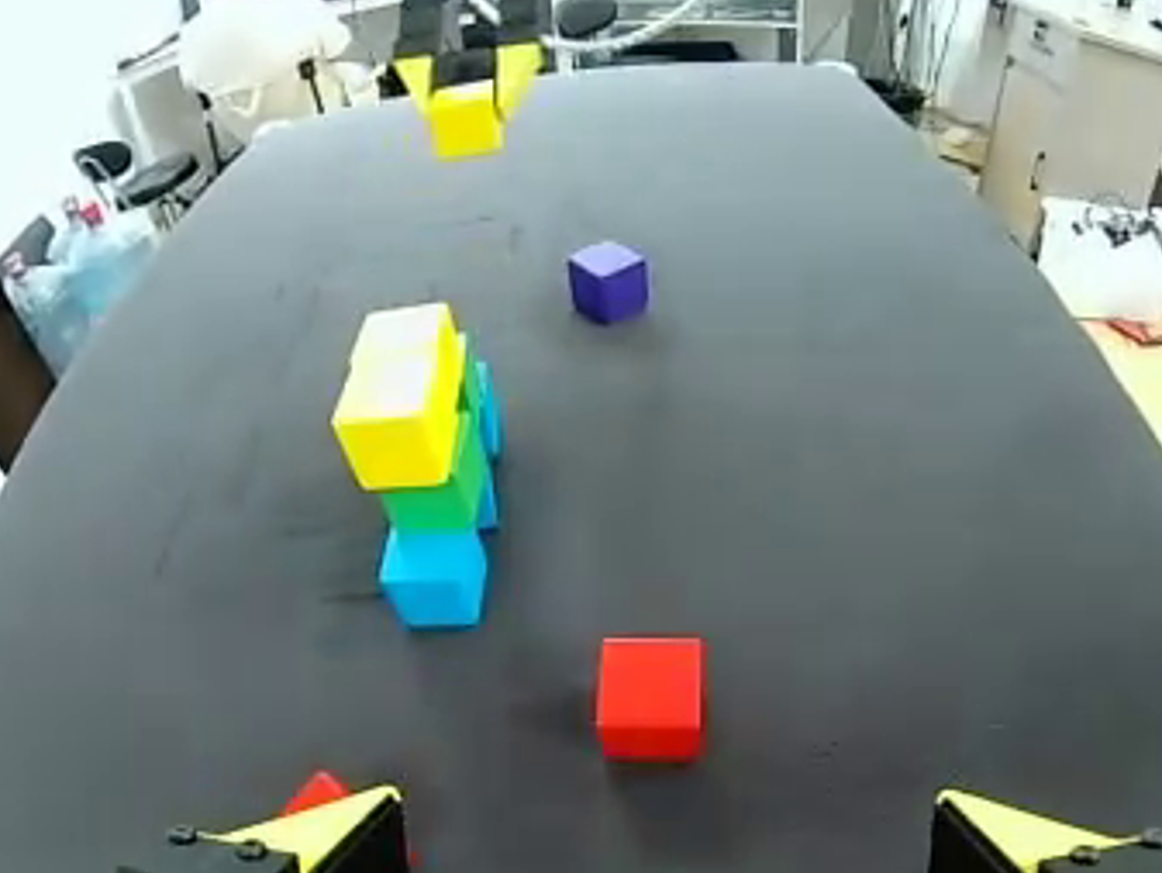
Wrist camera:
Operator: With left and right reversed by mistake, which of the solid red cube at pixel x=649, y=712 or the yellow cube at pixel x=398, y=401 would be picked as 'the one on the left'?
Robot: the solid red cube
Operator: Which direction, left or right as seen by the camera, moves the blue cube at pixel x=429, y=571 horizontally farther from the solid red cube at pixel x=649, y=712?
Robot: left
Operator: To put the yellow cube at pixel x=398, y=401 dead centre, is aiming the camera a bit more to the left the correct fix?
Robot: yes
